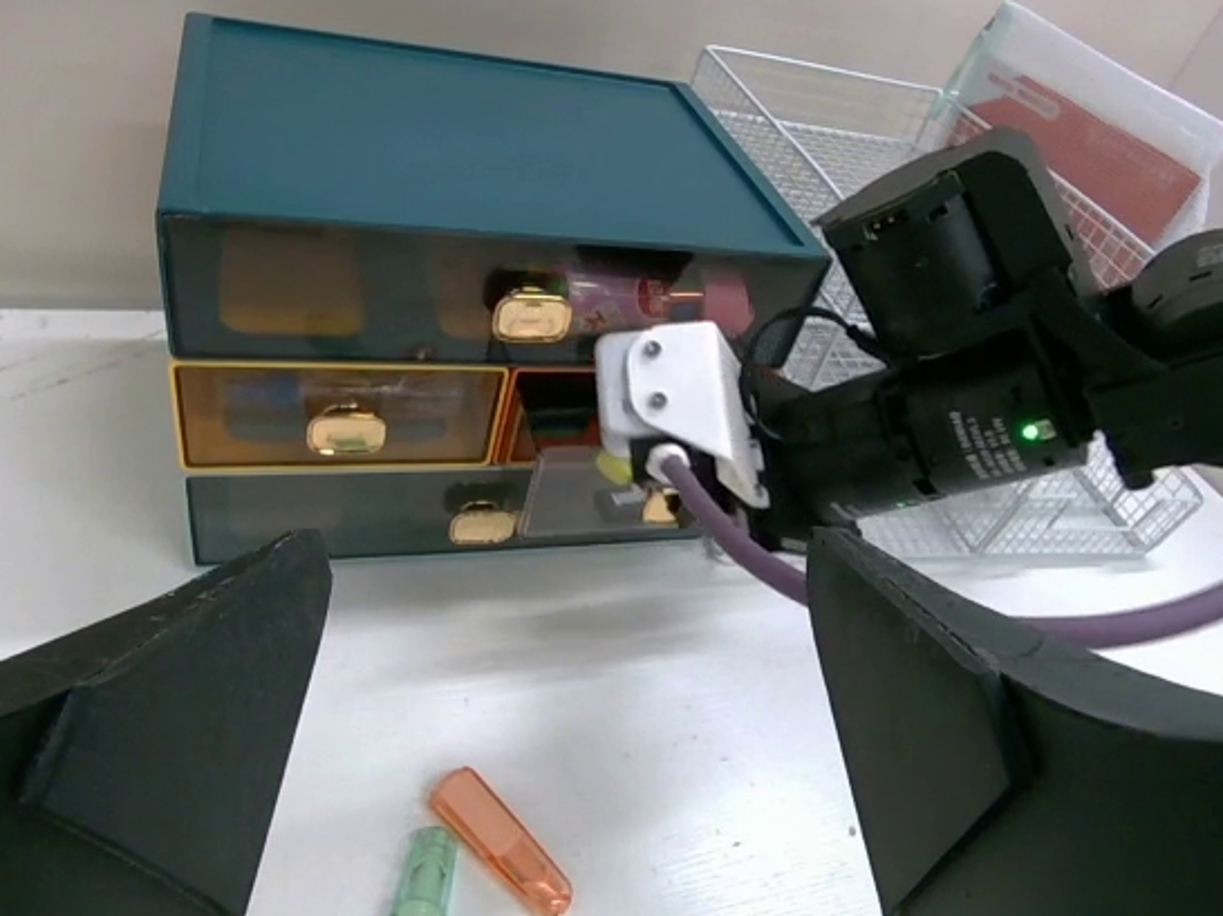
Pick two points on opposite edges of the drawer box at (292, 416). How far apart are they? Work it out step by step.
Physical size ≈ 16.0 cm
Endpoints: (175, 416), (498, 416)
Apparent size = 498 - 175 = 323 px
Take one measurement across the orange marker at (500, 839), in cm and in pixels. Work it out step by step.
Physical size ≈ 8.3 cm
Endpoints: (442, 780), (565, 906)
Apparent size = sqrt((565 - 442)^2 + (906 - 780)^2) = 176 px
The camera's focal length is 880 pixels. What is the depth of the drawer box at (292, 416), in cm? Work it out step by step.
Distance = focal length * physical size / apparent size = 880 * 16.0 / 323 = 43.6 cm
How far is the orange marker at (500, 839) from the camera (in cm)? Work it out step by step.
Distance = focal length * physical size / apparent size = 880 * 8.3 / 176 = 41.5 cm
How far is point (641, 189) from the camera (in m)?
0.475
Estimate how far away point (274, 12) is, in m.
0.584
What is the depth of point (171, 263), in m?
0.368
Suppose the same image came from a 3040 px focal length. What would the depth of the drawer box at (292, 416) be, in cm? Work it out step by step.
Distance = focal length * physical size / apparent size = 3040 * 16.0 / 323 = 150.6 cm
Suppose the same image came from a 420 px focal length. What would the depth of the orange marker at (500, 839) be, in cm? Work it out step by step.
Distance = focal length * physical size / apparent size = 420 * 8.3 / 176 = 19.8 cm
